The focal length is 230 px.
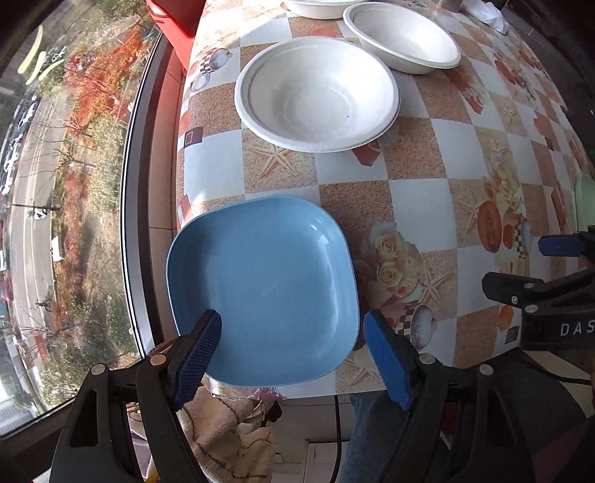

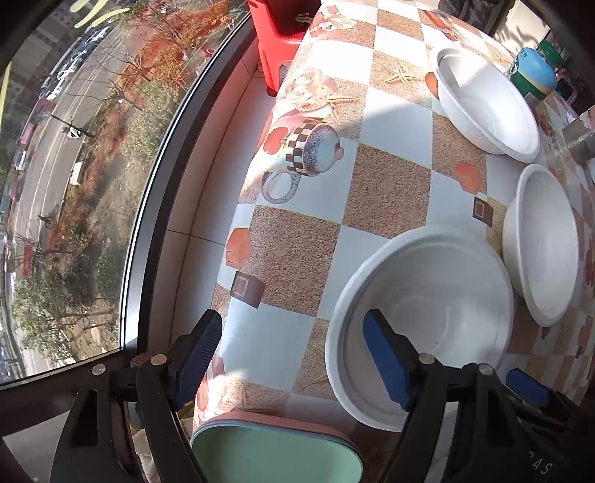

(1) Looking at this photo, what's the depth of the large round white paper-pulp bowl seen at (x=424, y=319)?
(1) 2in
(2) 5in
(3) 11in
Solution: (2)
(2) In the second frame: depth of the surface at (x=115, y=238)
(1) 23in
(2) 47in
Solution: (1)
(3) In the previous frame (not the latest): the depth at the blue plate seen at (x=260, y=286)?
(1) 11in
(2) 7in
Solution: (2)
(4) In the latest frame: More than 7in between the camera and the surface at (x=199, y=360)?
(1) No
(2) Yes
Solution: (1)
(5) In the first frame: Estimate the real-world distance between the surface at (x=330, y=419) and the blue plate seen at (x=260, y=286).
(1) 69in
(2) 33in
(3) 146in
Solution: (2)
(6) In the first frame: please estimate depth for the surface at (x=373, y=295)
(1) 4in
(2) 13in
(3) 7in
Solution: (3)
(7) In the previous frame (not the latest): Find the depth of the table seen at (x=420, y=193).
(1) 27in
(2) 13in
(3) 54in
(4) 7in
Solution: (4)
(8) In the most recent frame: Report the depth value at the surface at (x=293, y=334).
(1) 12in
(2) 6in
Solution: (2)
